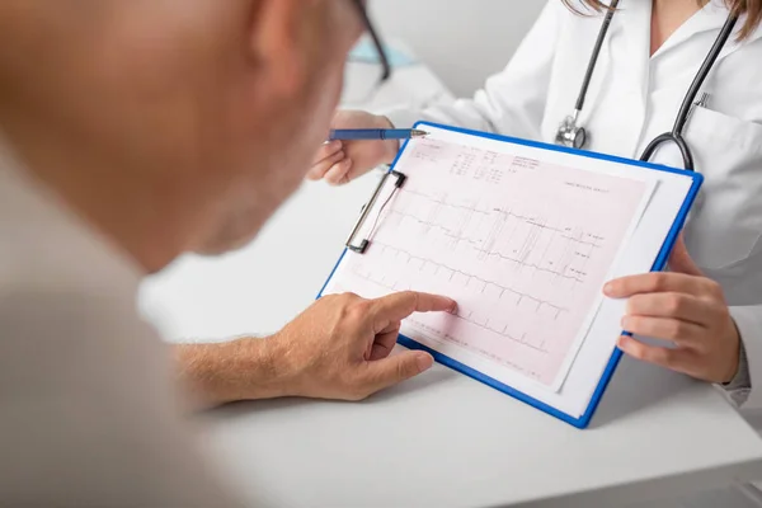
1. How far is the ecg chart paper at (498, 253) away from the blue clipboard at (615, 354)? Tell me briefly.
Estimated: 16.9 centimetres.
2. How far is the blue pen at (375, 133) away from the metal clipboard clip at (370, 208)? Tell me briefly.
Estimated: 9.8 centimetres.
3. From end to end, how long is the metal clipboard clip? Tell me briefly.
around 9.6 centimetres
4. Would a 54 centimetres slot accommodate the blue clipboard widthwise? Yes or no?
yes
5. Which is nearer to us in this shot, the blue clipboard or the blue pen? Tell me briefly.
The blue clipboard, by the look of it.
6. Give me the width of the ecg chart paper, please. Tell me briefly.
Around 20.8 centimetres, I'd say.
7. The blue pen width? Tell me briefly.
About 1.1 centimetres, judging by the image.
